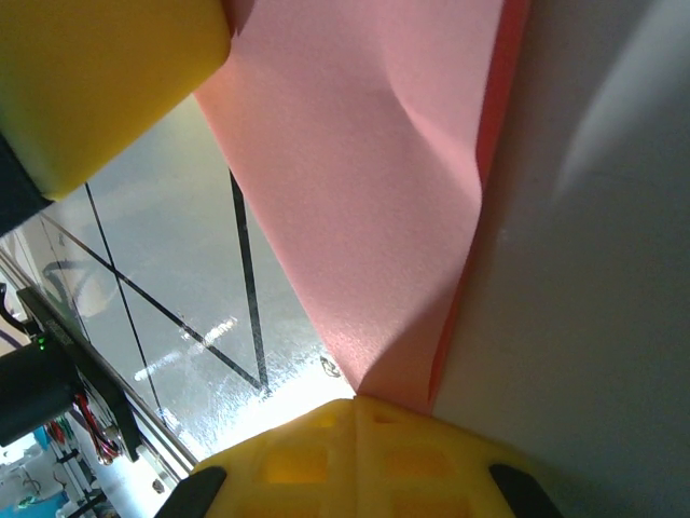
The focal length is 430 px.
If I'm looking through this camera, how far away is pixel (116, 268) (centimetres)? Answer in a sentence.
Along the camera's viewing axis, pixel (116, 268) is 17.8 cm out.
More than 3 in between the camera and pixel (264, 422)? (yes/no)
yes
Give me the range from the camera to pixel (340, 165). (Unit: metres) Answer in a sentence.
The camera is separated from pixel (340, 165) by 0.070 m.
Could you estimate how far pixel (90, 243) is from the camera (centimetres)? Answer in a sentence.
From where the picture was taken, pixel (90, 243) is about 19.1 cm away.
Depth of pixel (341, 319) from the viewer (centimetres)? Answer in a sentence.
Seen from the camera, pixel (341, 319) lies at a depth of 8.5 cm.
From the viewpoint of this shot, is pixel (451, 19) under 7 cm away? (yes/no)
yes
